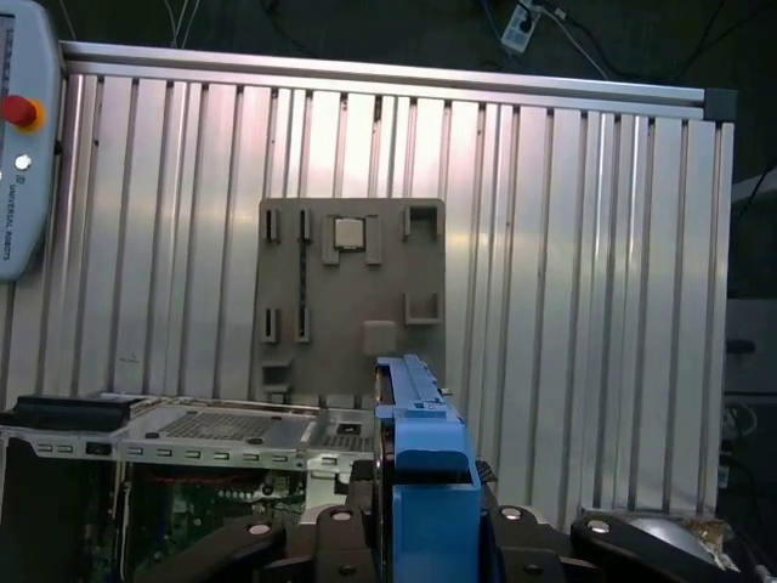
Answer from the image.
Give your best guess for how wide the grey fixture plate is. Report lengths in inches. Approx. 8.2 inches
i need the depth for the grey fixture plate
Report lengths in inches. Approx. 21.0 inches
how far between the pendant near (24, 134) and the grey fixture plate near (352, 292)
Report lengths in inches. Approx. 15.0 inches
